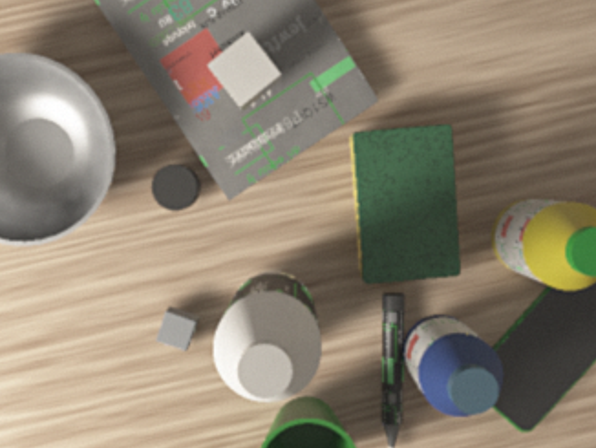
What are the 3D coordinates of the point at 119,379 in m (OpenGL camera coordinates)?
(-0.139, -0.122, -0.663)

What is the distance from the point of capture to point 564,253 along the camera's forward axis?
52.8cm

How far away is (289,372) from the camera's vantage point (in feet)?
1.505

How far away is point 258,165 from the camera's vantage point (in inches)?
25.22

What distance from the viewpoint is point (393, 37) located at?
0.652m

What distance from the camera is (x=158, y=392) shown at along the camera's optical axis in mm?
664

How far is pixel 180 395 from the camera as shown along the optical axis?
664 millimetres

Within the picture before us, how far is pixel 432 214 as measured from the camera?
62.7 cm

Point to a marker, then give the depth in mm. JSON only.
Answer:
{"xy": [392, 366], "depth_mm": 647}

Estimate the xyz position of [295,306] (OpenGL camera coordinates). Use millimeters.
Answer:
(-1, -50, -516)

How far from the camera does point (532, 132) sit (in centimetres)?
65.6

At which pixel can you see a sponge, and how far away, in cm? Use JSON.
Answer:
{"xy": [406, 203], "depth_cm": 62.7}

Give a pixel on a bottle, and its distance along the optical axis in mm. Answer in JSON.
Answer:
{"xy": [269, 339], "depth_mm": 481}

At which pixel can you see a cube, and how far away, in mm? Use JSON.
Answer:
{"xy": [245, 72], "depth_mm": 601}
